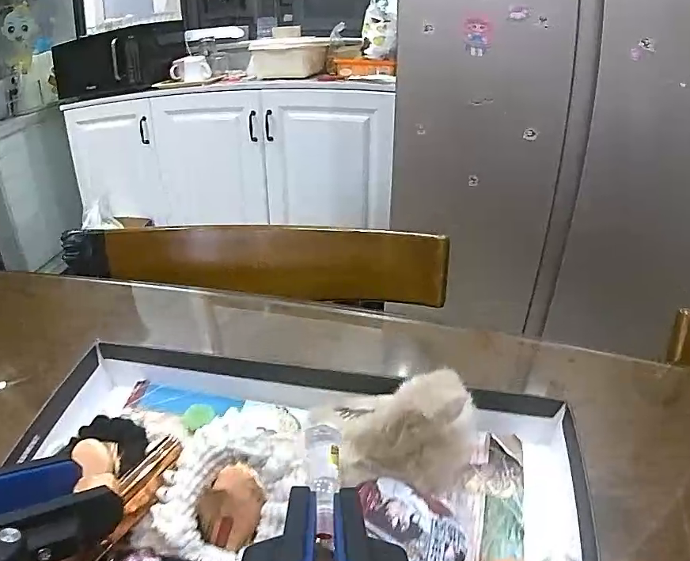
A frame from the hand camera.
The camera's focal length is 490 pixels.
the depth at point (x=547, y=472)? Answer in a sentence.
The distance from the camera to point (x=547, y=472) is 24.4cm.
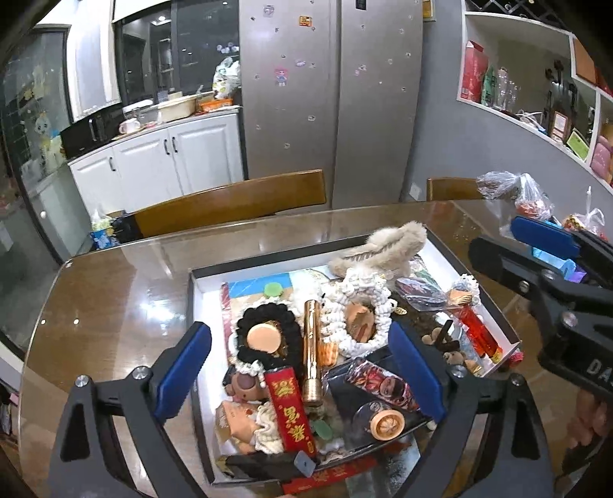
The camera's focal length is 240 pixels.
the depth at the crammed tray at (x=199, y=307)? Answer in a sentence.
The distance from the camera to the crammed tray at (x=199, y=307) is 23.7cm.
